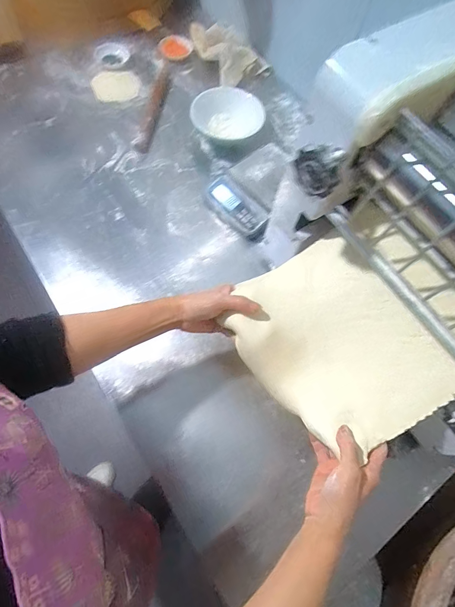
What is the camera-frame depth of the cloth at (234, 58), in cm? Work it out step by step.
Edge pixels: (192, 22), (248, 77)
Physical size parallel to the image plane ≈ 24.2 cm
Size in pixels = √((248 − 192)² + (77 − 22)²) = 78 px
Focal length ≈ 340 px
Depth = focal length × physical size / size in pixels = 340 × 24.2 / 78 = 105.5 cm
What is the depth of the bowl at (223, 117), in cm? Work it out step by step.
Edge pixels: (189, 113), (265, 113)
Physical size parallel to the image plane ≈ 19.5 cm
Size in pixels = 265 − 189 = 76 px
Depth = focal length × physical size / size in pixels = 340 × 19.5 / 76 = 87.2 cm
